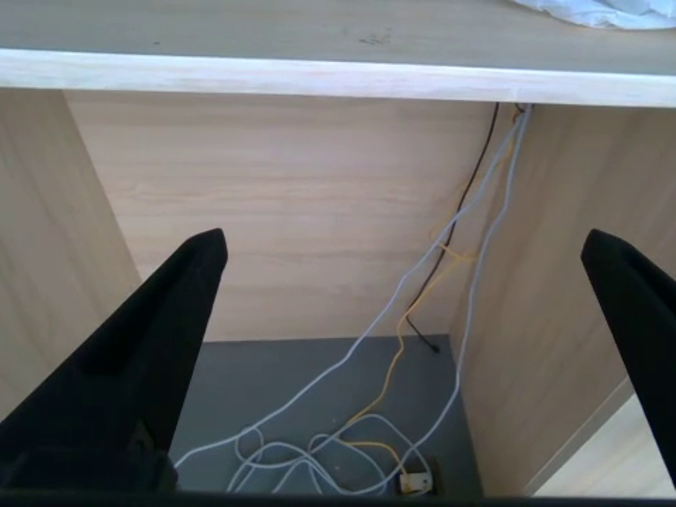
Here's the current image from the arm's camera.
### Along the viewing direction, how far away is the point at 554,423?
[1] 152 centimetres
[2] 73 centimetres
[2] 73 centimetres

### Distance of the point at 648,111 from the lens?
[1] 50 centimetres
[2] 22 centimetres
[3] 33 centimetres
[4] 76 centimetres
[1] 50 centimetres

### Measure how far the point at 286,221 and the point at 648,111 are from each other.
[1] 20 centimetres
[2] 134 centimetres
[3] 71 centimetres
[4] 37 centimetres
[3] 71 centimetres

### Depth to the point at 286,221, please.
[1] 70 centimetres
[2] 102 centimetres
[2] 102 centimetres

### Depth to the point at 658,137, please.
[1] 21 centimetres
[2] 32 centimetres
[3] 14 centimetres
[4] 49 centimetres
[4] 49 centimetres

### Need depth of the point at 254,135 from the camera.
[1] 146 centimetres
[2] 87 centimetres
[2] 87 centimetres

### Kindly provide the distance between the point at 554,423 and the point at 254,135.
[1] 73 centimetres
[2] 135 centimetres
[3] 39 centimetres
[1] 73 centimetres

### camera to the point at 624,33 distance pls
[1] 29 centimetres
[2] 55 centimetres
[1] 29 centimetres

